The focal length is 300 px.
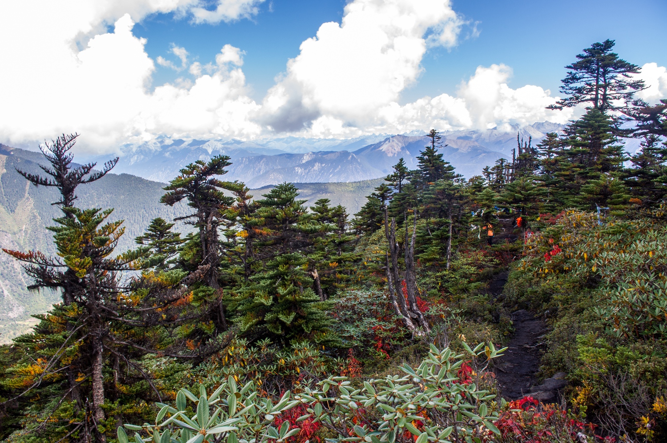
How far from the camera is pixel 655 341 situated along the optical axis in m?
5.27

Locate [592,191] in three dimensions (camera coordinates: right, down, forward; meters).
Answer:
(14.95, -1.74, 17.19)

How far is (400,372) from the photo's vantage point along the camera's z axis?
8.20m

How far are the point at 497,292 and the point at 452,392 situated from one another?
52.2 ft

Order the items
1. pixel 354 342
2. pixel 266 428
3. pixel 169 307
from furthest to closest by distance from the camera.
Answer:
pixel 354 342 → pixel 169 307 → pixel 266 428

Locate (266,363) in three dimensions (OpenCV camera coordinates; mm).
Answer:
(-2118, 4467, 9344)

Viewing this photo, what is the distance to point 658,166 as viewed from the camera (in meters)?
12.8

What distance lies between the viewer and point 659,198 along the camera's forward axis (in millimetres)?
11289

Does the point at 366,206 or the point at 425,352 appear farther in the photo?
the point at 366,206

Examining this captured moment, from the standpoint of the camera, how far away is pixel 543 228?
1809 cm

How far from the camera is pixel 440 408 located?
242 centimetres

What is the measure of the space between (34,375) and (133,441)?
6615 millimetres

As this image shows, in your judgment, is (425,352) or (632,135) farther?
(632,135)

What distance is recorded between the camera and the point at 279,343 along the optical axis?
11.4 meters

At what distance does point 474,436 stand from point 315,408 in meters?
1.33

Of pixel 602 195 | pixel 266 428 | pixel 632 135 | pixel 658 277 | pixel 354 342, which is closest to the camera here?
pixel 266 428

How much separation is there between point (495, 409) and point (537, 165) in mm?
39043

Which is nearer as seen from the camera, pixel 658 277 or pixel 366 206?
pixel 658 277

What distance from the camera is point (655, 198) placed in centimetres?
1136

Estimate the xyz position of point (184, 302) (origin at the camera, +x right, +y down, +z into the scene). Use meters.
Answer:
(-4.50, 2.44, 8.99)

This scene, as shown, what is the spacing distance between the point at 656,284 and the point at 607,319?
4.22 feet

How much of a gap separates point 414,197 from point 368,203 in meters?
5.04

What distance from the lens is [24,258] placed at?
646cm
